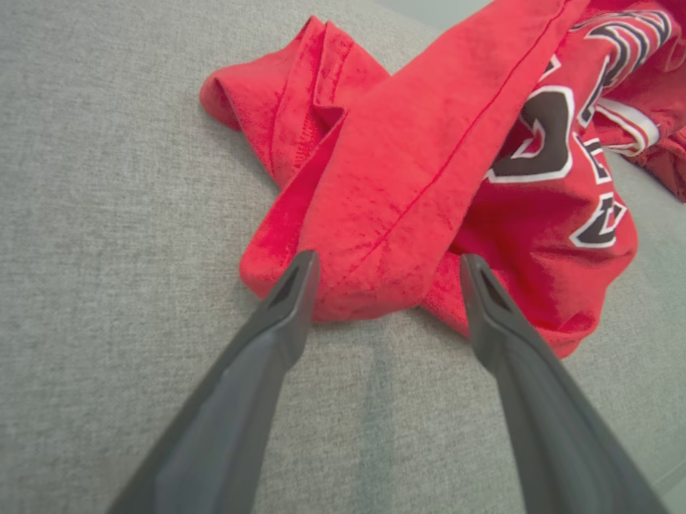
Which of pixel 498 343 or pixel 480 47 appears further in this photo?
pixel 480 47

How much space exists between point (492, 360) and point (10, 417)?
4.67 inches

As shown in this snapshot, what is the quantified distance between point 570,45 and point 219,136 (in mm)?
149

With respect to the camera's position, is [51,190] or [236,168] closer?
[51,190]

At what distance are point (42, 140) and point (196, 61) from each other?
7.8 cm

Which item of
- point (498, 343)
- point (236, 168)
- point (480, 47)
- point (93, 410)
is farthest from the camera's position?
point (236, 168)

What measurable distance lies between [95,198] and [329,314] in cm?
8.7

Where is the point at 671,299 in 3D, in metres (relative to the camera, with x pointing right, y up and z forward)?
(0.254, -0.034, 0.241)

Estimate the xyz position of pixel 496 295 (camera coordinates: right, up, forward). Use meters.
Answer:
(0.038, -0.009, 0.082)

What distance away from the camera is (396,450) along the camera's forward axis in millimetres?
123

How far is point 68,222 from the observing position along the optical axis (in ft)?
0.38

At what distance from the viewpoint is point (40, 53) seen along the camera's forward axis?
0.14 metres

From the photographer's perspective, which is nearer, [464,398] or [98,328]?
[98,328]

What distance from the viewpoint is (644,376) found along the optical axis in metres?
0.19

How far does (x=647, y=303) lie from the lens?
0.736 ft

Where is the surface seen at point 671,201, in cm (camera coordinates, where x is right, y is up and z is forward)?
(37.0, 6.2, 34.8)

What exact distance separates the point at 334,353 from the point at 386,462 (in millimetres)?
41

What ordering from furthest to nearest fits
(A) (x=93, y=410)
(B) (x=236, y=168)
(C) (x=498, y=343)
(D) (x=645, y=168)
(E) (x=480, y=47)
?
(D) (x=645, y=168) → (B) (x=236, y=168) → (E) (x=480, y=47) → (A) (x=93, y=410) → (C) (x=498, y=343)

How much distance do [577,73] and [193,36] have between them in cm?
18.0

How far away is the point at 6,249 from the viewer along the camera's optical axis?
4.14 inches

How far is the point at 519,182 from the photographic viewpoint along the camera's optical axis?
0.403 ft

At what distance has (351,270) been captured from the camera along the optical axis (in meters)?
0.11

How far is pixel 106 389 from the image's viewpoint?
10.0 centimetres
